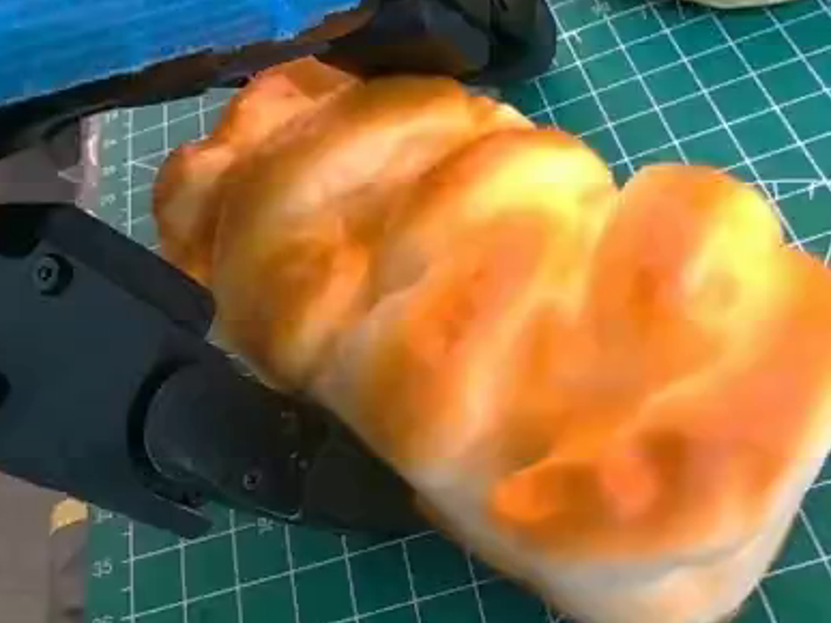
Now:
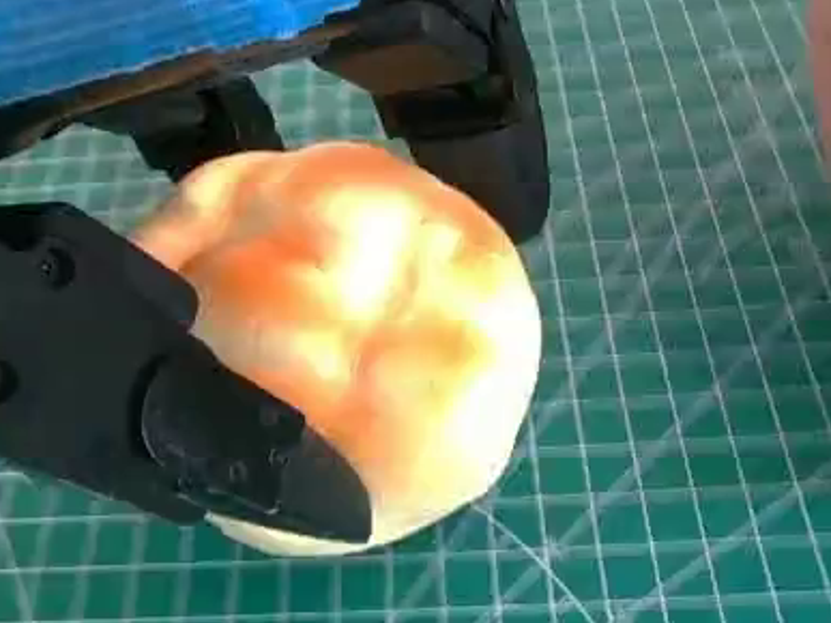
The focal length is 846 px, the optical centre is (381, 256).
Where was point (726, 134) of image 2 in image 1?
out of view
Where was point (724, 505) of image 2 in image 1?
out of view
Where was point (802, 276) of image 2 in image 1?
out of view
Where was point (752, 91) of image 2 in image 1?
out of view
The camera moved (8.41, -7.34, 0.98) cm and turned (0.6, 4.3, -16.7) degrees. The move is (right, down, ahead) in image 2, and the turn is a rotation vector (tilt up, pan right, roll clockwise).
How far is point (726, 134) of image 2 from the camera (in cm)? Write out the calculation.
In image 1: out of view, so can't triangulate
Estimated depth ≈ 21.7 cm
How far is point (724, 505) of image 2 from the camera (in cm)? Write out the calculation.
In image 1: out of view, so can't triangulate
Estimated depth ≈ 16.0 cm
